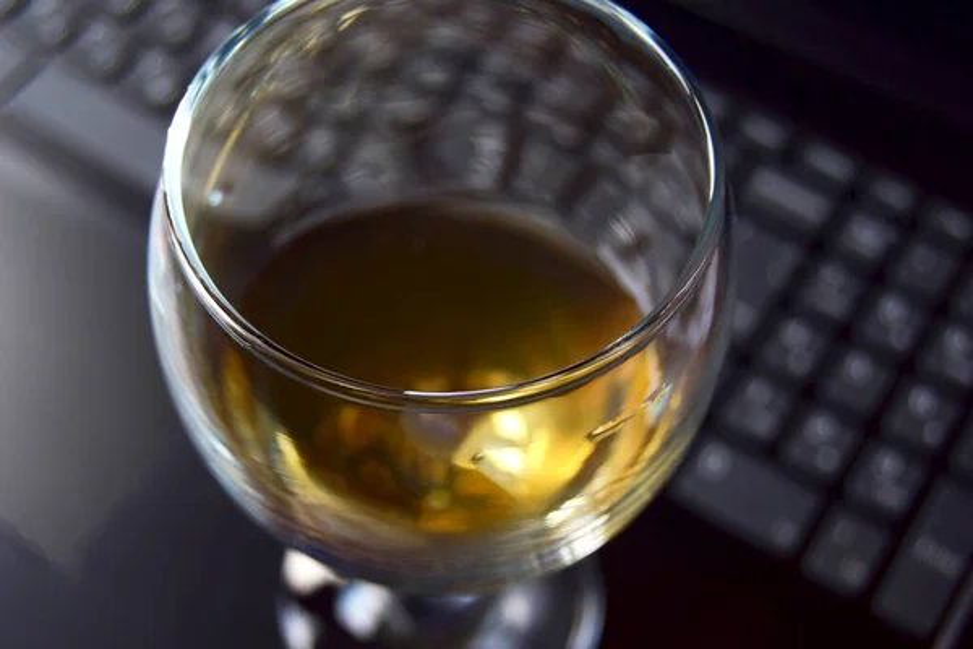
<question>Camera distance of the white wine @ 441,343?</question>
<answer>27.1 cm.</answer>
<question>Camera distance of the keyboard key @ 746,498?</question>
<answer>30.0 cm.</answer>
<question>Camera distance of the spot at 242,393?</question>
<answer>23.4 cm.</answer>
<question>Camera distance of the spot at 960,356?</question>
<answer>31.3 cm.</answer>
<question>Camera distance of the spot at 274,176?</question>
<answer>28.1 cm.</answer>
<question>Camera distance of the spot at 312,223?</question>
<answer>28.7 cm.</answer>
